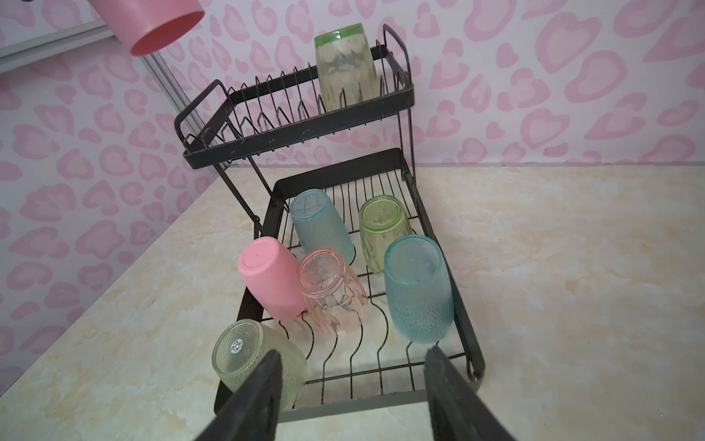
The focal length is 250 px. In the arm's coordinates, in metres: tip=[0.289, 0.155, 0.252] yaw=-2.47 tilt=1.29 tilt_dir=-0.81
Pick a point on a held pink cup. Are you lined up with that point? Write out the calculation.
Held pink cup: at (160, 23)
Where the gripper would land if lowered straight down: below the image
Gap right in the image ≈ -0.135 m
Gap up in the image ≈ 0.217 m
Image right, in the arm's axes = (cos(yaw), sin(yaw)) = (cos(-2.47), sin(-2.47)) = (-0.783, -0.622)
Image up, in the arm's axes = (-sin(yaw), cos(yaw)) = (0.622, -0.783)
Move = gap right × image right + gap up × image up = -0.135 × (-0.783, -0.622) + 0.217 × (0.622, -0.783) = (0.241, -0.086) m
Goal = tip + move = (0.289, 0.155) + (0.241, -0.086) = (0.530, 0.069) m
Distance to move = √(0.241² + (-0.086)²) = 0.256 m
Lined up (within 0.02 m)? 0.256 ≥ 0.02, so no
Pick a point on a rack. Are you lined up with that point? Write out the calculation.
Rack: at (297, 131)
Where the gripper would land if lowered straight down: below the image
Gap right in the image ≈ -0.062 m
Gap up in the image ≈ 0.221 m
Image right, in the arm's axes = (cos(yaw), sin(yaw)) = (cos(-2.47), sin(-2.47)) = (-0.783, -0.622)
Image up, in the arm's axes = (-sin(yaw), cos(yaw)) = (0.622, -0.783)
Move = gap right × image right + gap up × image up = -0.062 × (-0.783, -0.622) + 0.221 × (0.622, -0.783) = (0.186, -0.134) m
Goal = tip + move = (0.289, 0.155) + (0.186, -0.134) = (0.475, 0.021) m
Distance to move = √(0.186² + (-0.134)²) = 0.229 m
Lined up (within 0.02 m)? 0.229 ≥ 0.02, so no
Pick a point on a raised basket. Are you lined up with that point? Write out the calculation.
Raised basket: at (397, 96)
Where the gripper would land if lowered straight down: below the image
Gap right in the image ≈ 0.048 m
Gap up in the image ≈ 0.229 m
Image right, in the arm's axes = (cos(yaw), sin(yaw)) = (cos(-2.47), sin(-2.47)) = (-0.783, -0.622)
Image up, in the arm's axes = (-sin(yaw), cos(yaw)) = (0.622, -0.783)
Move = gap right × image right + gap up × image up = 0.048 × (-0.783, -0.622) + 0.229 × (0.622, -0.783) = (0.105, -0.209) m
Goal = tip + move = (0.289, 0.155) + (0.105, -0.209) = (0.394, -0.054) m
Distance to move = √(0.105² + (-0.209)²) = 0.234 m
Lined up (within 0.02 m)? 0.234 ≥ 0.02, so no
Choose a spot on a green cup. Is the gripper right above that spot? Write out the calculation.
Green cup: at (345, 69)
Where the gripper would land if lowered straight down: below the image
Gap right in the image ≈ -0.004 m
Gap up in the image ≈ 0.301 m
Image right, in the arm's axes = (cos(yaw), sin(yaw)) = (cos(-2.47), sin(-2.47)) = (-0.783, -0.622)
Image up, in the arm's axes = (-sin(yaw), cos(yaw)) = (0.622, -0.783)
Move = gap right × image right + gap up × image up = -0.004 × (-0.783, -0.622) + 0.301 × (0.622, -0.783) = (0.190, -0.233) m
Goal = tip + move = (0.289, 0.155) + (0.190, -0.233) = (0.479, -0.078) m
Distance to move = √(0.190² + (-0.233)²) = 0.301 m
Lined up (within 0.02 m)? 0.301 ≥ 0.02, so no
